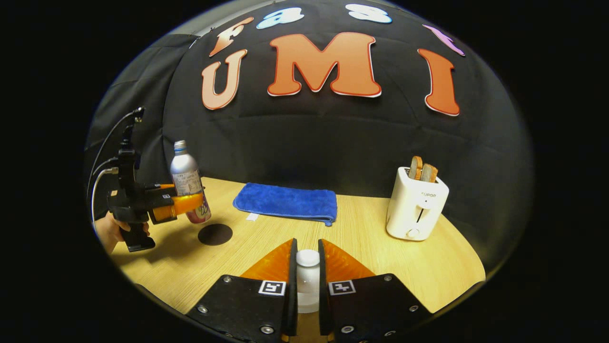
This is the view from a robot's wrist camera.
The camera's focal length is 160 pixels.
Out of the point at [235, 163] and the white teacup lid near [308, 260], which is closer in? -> white teacup lid near [308, 260]
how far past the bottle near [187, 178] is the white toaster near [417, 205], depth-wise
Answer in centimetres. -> 5.0
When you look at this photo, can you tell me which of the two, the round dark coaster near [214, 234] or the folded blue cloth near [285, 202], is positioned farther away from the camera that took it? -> folded blue cloth
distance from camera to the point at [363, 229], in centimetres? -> 34.9
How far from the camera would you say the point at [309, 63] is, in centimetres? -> 36.5
